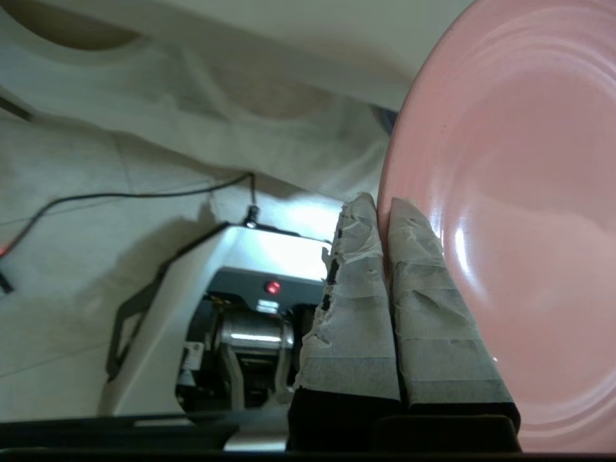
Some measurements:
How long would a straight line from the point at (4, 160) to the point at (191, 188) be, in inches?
15.3 inches

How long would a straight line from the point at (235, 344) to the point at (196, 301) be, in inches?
5.6 inches

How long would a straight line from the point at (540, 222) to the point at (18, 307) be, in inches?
44.8 inches

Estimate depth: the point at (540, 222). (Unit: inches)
6.8 inches

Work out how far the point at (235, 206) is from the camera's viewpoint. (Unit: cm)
113.1 centimetres

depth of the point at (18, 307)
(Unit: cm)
100.5 centimetres

